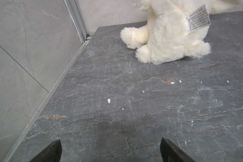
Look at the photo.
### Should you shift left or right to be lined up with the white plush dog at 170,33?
Right

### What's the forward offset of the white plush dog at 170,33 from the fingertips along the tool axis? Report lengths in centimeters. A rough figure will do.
14 cm

